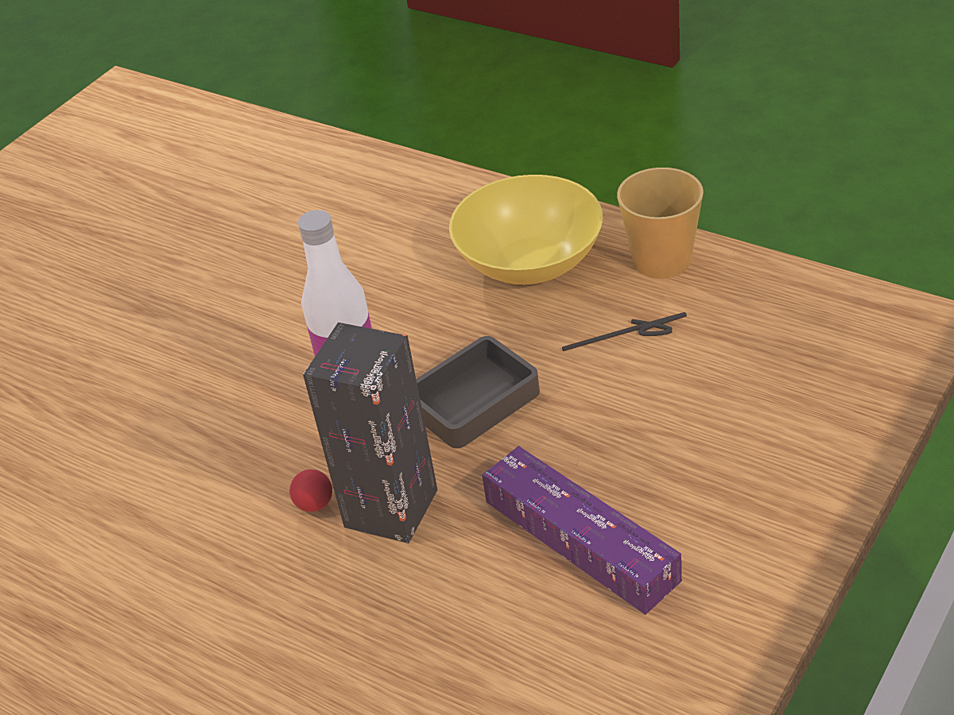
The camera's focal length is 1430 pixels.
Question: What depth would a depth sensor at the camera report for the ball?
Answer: The z-distance from the camera to the ball is 1.31 m.

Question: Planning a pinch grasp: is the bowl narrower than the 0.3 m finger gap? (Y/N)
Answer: Y

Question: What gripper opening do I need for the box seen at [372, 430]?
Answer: From the image, the width of the box seen at [372, 430] is estimated at 0.09 m.

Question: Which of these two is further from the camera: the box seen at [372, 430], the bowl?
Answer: Of the box seen at [372, 430] and the bowl, the one farther from the camera is the bowl.

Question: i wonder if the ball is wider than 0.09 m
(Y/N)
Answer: N

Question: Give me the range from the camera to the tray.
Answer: From the look of it, the tray is 1.42 m from the camera.

